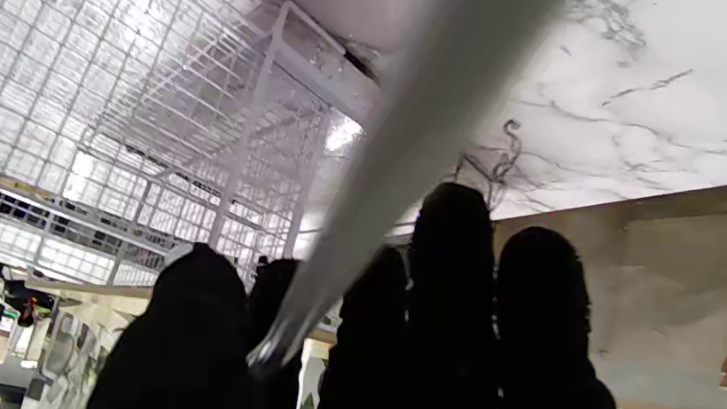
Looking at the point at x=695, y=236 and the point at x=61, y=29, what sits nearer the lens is the point at x=61, y=29.
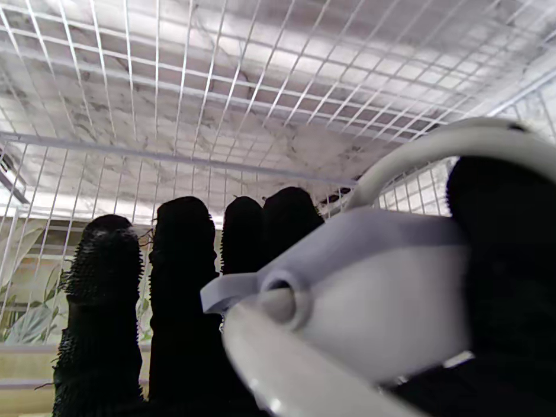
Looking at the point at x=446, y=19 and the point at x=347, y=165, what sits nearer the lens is the point at x=446, y=19.
